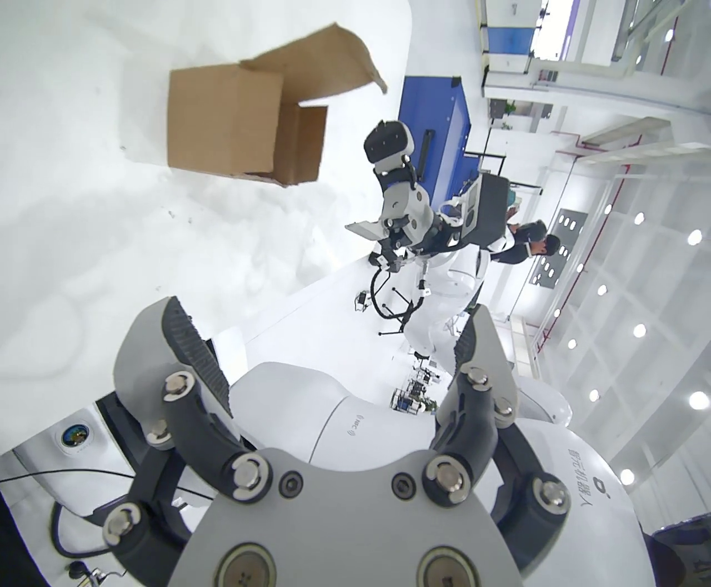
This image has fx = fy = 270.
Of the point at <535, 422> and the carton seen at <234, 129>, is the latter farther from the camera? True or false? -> False
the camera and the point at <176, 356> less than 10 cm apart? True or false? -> True
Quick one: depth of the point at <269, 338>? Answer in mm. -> 1673 mm
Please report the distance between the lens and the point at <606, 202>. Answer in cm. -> 542.3 cm
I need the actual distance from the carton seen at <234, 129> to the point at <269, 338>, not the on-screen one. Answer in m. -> 1.559 m
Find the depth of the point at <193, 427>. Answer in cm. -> 6.5 cm
